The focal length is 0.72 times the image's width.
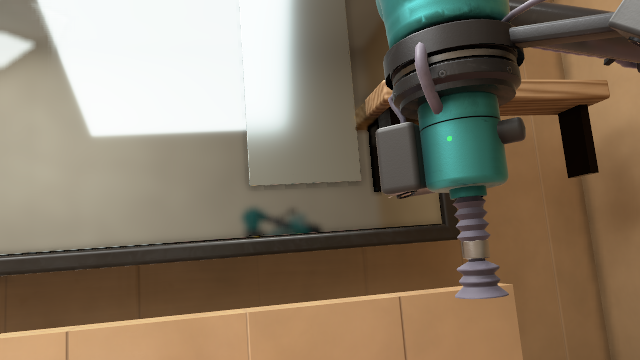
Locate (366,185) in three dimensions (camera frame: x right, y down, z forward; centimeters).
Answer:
(11.4, 1.3, 113.1)

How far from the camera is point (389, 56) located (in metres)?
0.234

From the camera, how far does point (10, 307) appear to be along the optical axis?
3.619 feet

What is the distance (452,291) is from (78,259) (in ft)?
2.541

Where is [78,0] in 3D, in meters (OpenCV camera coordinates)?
(-0.555, -0.412, 1.061)

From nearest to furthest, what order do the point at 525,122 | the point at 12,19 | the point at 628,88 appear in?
1. the point at 12,19
2. the point at 628,88
3. the point at 525,122

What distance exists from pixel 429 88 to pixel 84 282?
3.818ft

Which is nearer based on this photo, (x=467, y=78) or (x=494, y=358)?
(x=467, y=78)

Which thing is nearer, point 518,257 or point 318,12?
point 318,12

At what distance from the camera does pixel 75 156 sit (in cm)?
100.6

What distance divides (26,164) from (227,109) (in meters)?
0.441

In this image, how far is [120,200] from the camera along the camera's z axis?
3.314 ft

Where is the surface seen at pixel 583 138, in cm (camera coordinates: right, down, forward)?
(67.5, -10.6, 118.3)

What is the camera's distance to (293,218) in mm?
1081

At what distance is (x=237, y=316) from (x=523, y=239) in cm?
95.9

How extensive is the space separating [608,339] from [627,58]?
1434 millimetres

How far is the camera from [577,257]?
1.437m

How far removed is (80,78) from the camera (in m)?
1.034

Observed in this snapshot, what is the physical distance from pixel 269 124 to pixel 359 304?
1.539 feet

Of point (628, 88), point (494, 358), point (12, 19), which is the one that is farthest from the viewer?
point (628, 88)

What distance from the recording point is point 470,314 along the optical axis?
934mm

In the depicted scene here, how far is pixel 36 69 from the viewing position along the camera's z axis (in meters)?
1.018

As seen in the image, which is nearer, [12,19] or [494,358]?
[494,358]
